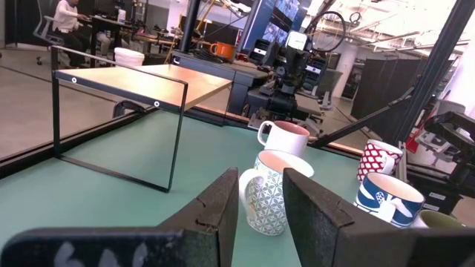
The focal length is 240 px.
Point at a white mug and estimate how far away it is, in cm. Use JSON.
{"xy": [261, 195], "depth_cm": 33.0}
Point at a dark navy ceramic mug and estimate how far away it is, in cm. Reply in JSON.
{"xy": [388, 199], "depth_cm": 33.6}
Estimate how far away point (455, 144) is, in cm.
72.5
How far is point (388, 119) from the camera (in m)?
0.75
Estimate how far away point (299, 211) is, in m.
0.08
